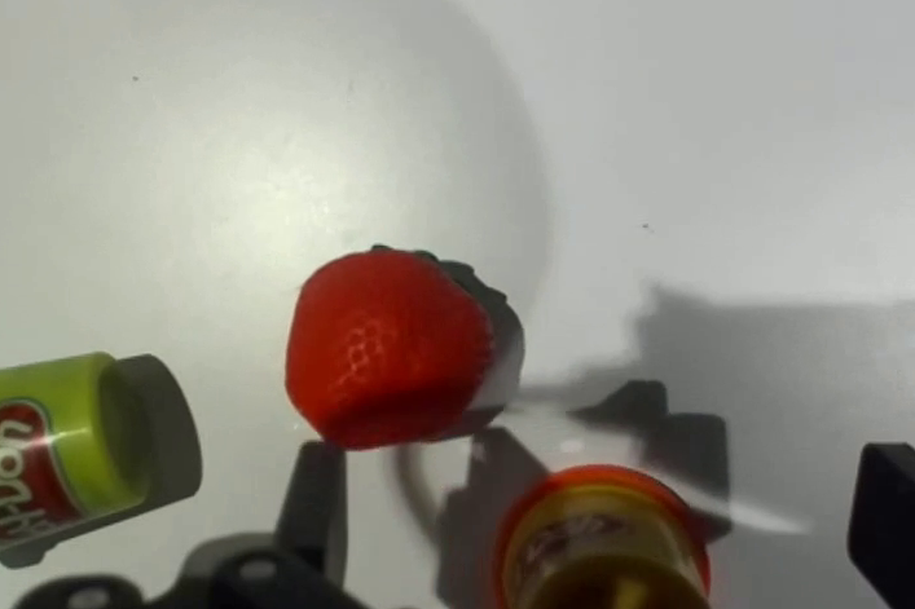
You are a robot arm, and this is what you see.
- object width the strawberry at (382,344): 4.4 centimeters
